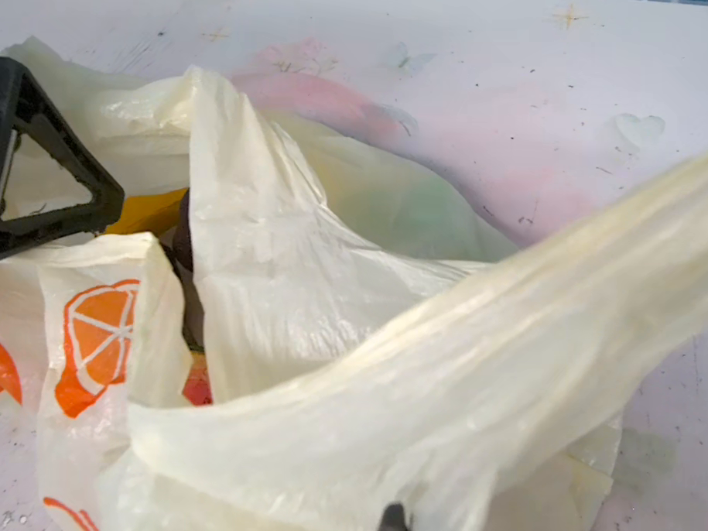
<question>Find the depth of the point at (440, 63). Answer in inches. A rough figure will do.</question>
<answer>17</answer>
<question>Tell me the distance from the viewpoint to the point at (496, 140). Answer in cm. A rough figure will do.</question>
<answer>38</answer>
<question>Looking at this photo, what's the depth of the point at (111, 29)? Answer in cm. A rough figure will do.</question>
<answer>55</answer>
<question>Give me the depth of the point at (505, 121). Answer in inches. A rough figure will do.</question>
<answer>15</answer>
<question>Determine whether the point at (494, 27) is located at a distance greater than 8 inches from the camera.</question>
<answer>Yes.</answer>
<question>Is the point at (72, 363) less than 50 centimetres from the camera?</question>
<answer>Yes.</answer>
